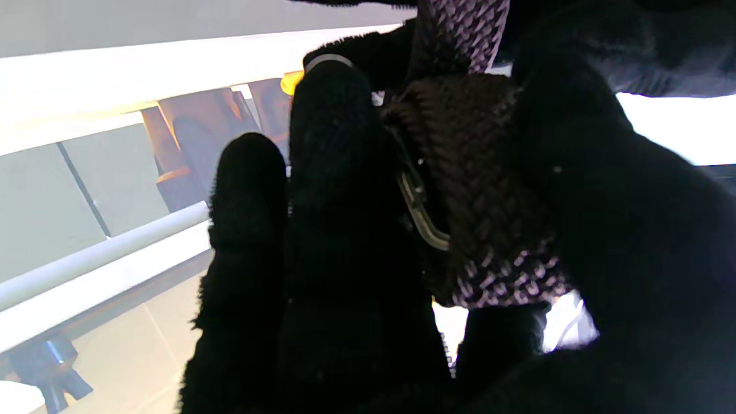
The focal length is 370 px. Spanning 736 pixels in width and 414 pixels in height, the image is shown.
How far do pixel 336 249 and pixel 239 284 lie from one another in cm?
3.5

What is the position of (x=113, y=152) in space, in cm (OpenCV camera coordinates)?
(-21.9, -4.7, 32.6)

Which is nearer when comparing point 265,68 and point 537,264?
point 537,264

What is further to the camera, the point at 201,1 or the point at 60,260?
the point at 201,1

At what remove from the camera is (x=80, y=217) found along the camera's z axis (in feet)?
1.014

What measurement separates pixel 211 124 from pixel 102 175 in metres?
0.106

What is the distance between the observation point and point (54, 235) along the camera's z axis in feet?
0.976

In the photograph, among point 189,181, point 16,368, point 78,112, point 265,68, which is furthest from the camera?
point 265,68

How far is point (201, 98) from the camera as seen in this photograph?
37.9 cm

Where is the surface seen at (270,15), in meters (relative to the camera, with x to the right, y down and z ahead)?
(-0.117, -0.230, 0.439)

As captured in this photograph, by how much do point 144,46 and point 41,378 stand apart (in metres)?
0.285

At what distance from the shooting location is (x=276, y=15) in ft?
1.458

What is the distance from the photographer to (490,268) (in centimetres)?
8.0

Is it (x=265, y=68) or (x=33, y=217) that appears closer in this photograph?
(x=33, y=217)

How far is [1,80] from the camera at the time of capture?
0.928 ft

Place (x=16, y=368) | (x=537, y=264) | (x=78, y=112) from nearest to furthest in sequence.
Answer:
(x=537, y=264), (x=16, y=368), (x=78, y=112)

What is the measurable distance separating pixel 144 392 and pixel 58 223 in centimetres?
15.8

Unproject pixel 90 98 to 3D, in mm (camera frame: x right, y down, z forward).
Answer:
(-233, -92, 319)

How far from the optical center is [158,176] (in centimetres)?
34.8

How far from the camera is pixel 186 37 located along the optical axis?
0.373 m

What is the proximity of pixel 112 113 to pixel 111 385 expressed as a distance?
0.228 m

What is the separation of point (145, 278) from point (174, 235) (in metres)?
0.043

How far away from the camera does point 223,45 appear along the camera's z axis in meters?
0.397
